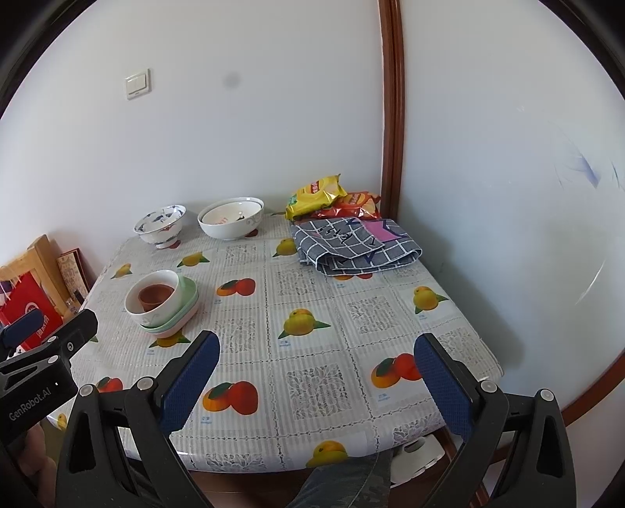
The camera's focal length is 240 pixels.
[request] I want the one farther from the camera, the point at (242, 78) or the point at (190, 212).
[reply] The point at (190, 212)
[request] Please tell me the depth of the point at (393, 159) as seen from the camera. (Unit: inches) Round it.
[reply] 29 in
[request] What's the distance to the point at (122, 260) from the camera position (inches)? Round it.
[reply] 22 in
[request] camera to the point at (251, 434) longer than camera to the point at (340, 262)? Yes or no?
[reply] No
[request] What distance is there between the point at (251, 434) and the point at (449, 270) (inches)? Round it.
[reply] 24 in
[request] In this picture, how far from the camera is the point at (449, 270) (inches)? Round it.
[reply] 23 in
